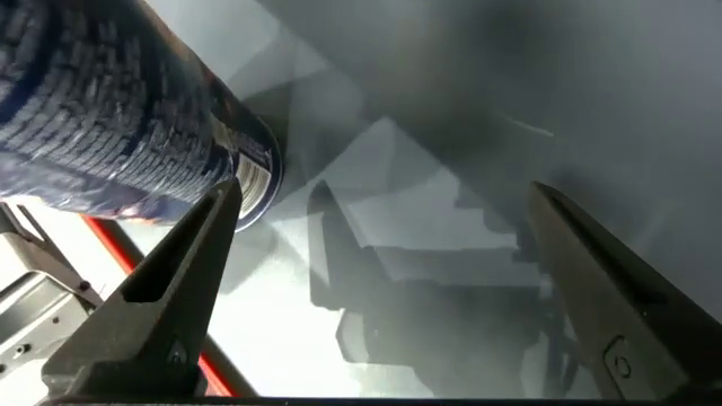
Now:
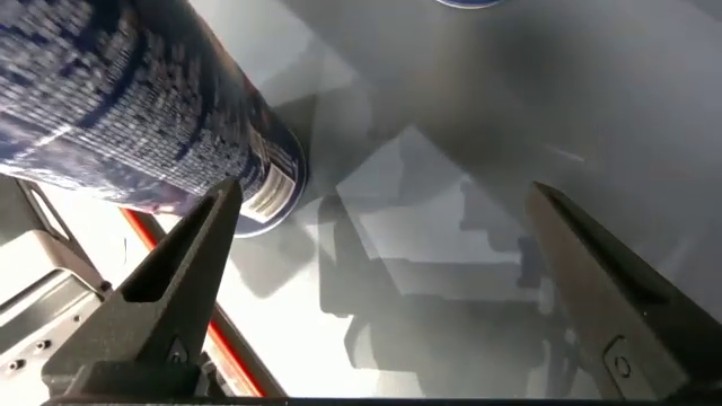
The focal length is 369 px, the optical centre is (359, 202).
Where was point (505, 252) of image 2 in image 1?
[502, 232]
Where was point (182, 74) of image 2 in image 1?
[116, 58]
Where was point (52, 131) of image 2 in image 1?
out of view
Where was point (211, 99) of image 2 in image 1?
[158, 85]
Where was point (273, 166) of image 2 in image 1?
[243, 156]
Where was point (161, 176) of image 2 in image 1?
[110, 175]
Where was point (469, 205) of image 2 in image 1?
[459, 187]
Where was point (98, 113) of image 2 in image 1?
[12, 104]
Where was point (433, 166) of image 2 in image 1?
[420, 148]
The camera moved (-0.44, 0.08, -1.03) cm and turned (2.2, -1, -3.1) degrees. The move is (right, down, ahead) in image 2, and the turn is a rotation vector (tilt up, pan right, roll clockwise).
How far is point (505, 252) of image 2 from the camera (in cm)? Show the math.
Same point in image 1: (502, 232)
Lens distortion: small
Corrected for the turn = (502, 232) rotated by (-2.2, 1, 3.1) degrees = (508, 255)
Disparity in x = 508 − 505 = 3 px, too small to triangulate
Depth ≈ 18.9 cm
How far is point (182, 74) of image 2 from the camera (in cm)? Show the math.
Same point in image 1: (116, 58)
Lens distortion: small
Corrected for the turn = (116, 58) rotated by (-2.2, 1, 3.1) degrees = (136, 63)
Disparity in x = 136 − 182 = -46 px
Pixels from centre = 136 − 359 = -223 px
Depth = (focal length × move right − pixels from centre × move ahead) ÷ disparity = (369 × (-0.44) − (-223) × (-1.03)) ÷ (-46) = (-162.36 − 229.69) ÷ (-46) = -392.05 ÷ (-46) = 8.5 cm
